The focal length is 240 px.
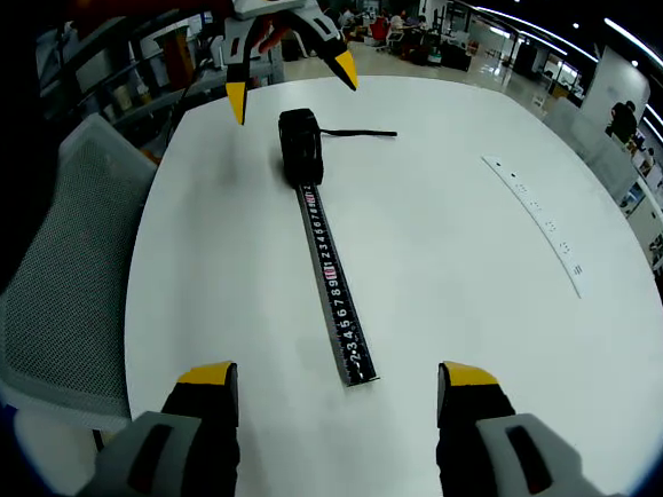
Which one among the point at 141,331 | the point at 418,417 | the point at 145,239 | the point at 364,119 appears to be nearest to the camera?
the point at 418,417

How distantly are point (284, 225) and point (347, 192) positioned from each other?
0.088 m

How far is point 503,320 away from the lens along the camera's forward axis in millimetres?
198

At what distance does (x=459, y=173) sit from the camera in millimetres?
321

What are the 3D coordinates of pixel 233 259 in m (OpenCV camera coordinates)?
(-0.104, 0.011, 0.241)

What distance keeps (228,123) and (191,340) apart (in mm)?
419

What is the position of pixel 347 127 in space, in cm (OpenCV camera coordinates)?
(2.7, -21.1, 38.3)

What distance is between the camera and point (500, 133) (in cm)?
42.5

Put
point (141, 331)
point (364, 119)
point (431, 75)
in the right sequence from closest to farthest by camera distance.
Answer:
point (141, 331)
point (364, 119)
point (431, 75)

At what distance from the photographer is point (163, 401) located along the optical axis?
0.506ft

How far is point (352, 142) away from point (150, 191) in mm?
345

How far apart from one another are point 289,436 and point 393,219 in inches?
9.65

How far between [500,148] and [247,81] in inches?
18.89

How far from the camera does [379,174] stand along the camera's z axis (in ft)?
1.024

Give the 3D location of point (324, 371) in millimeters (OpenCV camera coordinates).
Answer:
(-6, 102, 182)

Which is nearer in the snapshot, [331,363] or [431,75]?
[331,363]

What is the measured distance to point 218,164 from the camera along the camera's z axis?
1.099ft

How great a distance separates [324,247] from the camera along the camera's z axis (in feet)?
0.781

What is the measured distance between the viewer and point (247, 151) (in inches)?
13.75

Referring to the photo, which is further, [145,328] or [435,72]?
[435,72]

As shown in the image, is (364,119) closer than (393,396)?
No

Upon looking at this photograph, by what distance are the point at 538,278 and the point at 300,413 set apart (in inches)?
12.22

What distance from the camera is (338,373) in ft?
0.593
